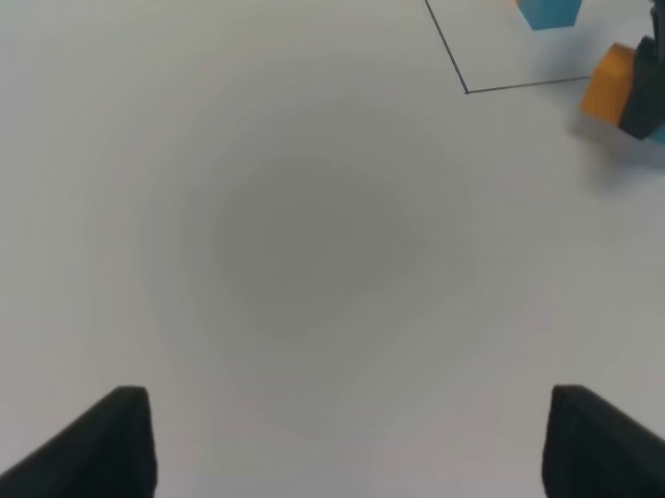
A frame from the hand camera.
Which of these two is further from the camera: the surface at (142,155), the surface at (380,413)?
Answer:
The surface at (142,155)
Give the pixel coordinates of an orange cube.
Answer:
(610,81)
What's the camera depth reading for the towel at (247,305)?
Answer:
This photo doesn't show any towel.
Is the surface at (441,174) more distant from the camera than 22 centimeters? Answer yes or no.
Answer:
Yes
